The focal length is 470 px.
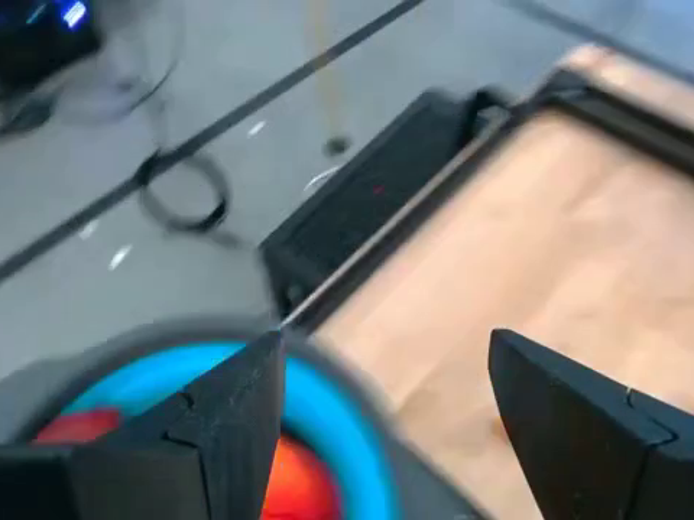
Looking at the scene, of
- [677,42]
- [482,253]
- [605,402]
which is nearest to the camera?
[605,402]

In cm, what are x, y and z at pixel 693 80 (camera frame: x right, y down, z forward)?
(153.6, -79.9, 207.6)

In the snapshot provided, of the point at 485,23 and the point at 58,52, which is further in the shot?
the point at 485,23

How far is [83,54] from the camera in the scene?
2.106 meters

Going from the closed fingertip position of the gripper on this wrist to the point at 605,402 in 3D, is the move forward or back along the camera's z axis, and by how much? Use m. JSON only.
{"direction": "back", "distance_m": 0.039}

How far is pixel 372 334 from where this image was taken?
18.63 inches

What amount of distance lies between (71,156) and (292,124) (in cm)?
85.2

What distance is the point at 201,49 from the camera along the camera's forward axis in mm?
2137

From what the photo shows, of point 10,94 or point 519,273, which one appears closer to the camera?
point 519,273

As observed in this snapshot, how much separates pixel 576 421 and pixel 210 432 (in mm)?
55

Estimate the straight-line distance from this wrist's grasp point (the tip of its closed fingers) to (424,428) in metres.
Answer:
0.347

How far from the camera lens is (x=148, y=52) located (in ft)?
6.964

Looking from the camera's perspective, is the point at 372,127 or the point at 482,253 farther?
the point at 372,127

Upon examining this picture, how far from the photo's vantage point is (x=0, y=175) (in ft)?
5.592

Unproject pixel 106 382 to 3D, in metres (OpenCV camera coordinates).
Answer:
(-0.125, 0.063, 0.240)

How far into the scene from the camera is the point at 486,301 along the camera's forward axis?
0.497m

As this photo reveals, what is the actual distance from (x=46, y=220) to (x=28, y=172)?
0.267 meters

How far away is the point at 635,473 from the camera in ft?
0.198

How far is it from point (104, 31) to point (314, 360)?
2.542 m

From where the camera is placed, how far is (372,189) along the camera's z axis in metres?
0.937

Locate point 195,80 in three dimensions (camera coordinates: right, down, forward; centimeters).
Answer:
(-65.6, -78.1, 202.1)

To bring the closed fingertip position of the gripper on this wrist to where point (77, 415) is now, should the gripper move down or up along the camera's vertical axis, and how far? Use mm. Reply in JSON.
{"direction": "down", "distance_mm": 57}

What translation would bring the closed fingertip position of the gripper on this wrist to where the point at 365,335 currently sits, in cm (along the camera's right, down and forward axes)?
(0.9, 5.6, 36.2)

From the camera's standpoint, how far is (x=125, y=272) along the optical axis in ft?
4.888

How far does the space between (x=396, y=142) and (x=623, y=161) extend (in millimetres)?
488

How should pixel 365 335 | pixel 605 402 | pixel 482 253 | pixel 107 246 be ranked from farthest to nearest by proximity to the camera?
1. pixel 107 246
2. pixel 482 253
3. pixel 365 335
4. pixel 605 402

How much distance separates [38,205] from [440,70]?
5.587 ft
